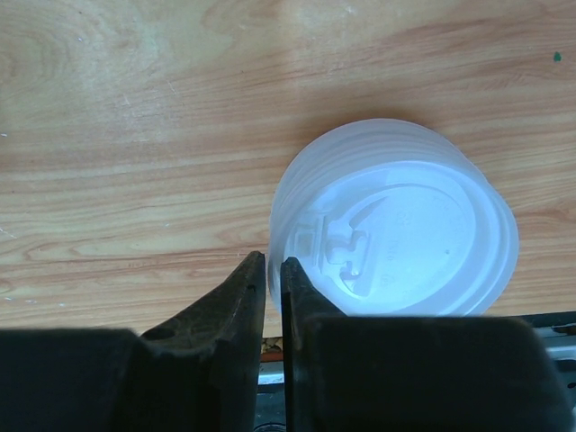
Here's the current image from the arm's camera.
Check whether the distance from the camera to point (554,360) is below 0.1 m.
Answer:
no
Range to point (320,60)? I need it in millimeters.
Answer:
156 mm
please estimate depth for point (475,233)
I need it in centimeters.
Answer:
14.4 cm
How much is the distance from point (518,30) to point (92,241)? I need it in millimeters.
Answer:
216 mm
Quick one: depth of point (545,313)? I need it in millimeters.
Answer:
239 mm
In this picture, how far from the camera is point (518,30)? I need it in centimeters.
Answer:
15.3 cm
